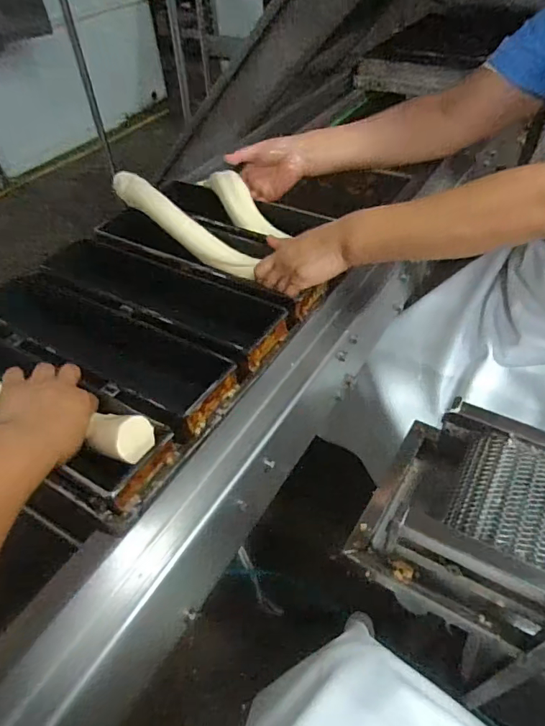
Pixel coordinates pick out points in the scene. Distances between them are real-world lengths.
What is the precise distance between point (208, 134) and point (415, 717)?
68.87 inches

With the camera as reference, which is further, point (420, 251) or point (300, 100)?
point (300, 100)

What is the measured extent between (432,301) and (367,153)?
0.277m

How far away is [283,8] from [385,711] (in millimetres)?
1667

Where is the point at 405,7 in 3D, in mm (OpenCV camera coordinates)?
(342, -900, 1278)

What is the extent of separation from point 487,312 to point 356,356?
25.4cm

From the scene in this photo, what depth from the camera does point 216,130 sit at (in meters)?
1.686

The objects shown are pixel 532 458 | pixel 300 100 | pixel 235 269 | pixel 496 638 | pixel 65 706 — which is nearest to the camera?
pixel 65 706

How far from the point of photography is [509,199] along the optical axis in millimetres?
534

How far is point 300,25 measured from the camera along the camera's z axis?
141.4 centimetres

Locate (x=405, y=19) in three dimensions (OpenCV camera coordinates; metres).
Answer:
(0.347, -0.883, 1.292)

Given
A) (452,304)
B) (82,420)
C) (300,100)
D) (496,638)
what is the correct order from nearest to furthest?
1. (82,420)
2. (496,638)
3. (452,304)
4. (300,100)

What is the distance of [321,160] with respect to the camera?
802mm

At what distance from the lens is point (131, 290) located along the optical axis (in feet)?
2.386

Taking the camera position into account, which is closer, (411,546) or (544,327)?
(411,546)

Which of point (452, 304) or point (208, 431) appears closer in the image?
point (208, 431)

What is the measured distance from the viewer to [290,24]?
142.5 cm

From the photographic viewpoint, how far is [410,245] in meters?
0.576

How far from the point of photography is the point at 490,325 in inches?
33.26

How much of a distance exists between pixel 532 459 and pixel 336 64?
4.353 feet

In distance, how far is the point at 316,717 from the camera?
0.437 m

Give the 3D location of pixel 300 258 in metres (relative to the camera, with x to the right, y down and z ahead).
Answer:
(0.036, -0.133, 0.616)

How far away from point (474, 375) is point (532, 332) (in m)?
0.114
